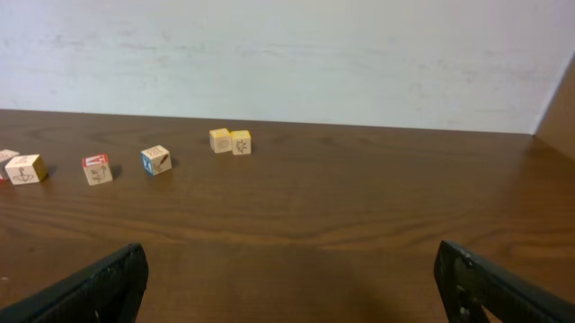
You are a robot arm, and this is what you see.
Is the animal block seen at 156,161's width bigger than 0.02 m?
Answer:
yes
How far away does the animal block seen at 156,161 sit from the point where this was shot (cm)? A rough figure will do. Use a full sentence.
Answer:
Relative to the camera, the animal block seen at 156,161 sits at a depth of 41 cm.
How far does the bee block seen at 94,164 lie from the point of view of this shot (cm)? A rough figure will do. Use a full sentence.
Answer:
From where the picture was taken, the bee block seen at 94,164 is about 38 cm away.
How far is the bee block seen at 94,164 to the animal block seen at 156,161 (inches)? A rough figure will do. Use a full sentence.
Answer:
Measured point to point, the bee block seen at 94,164 and the animal block seen at 156,161 are 3 in apart.
